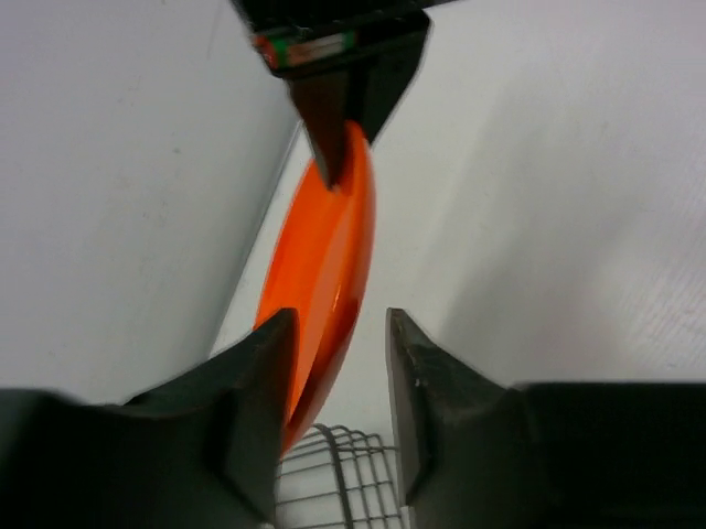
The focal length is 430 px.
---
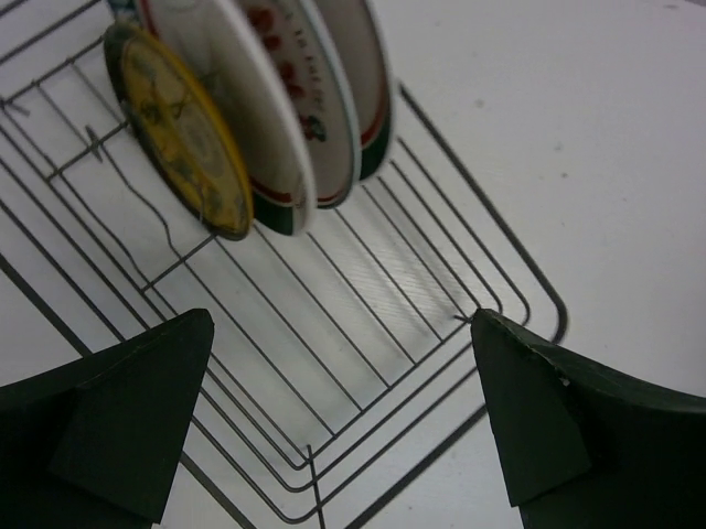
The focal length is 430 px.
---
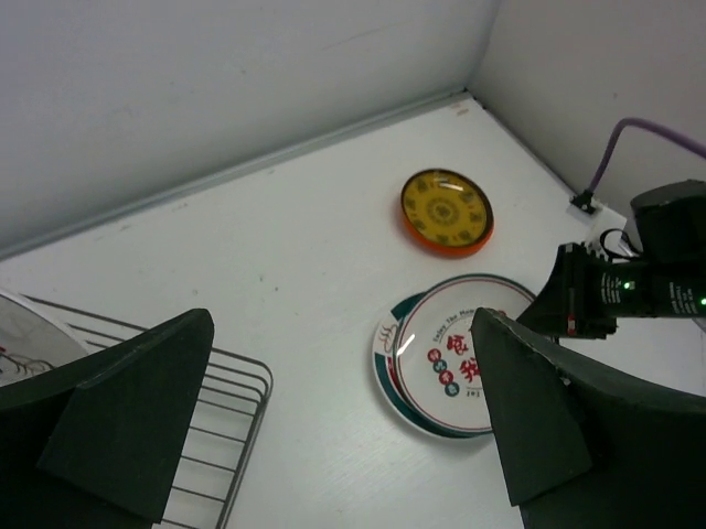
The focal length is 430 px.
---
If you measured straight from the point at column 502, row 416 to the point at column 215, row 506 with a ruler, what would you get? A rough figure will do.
0.44 meters
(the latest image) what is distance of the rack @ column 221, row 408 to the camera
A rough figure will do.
0.50 meters
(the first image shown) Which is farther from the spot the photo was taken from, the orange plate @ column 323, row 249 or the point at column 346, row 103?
the orange plate @ column 323, row 249
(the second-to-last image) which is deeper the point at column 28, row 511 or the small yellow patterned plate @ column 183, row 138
the small yellow patterned plate @ column 183, row 138
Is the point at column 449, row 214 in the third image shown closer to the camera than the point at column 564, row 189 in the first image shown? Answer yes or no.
no
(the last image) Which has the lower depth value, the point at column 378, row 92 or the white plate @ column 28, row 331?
the white plate @ column 28, row 331
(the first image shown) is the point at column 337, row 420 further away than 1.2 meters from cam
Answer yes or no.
no
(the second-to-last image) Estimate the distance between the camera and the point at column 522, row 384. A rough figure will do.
0.10 meters
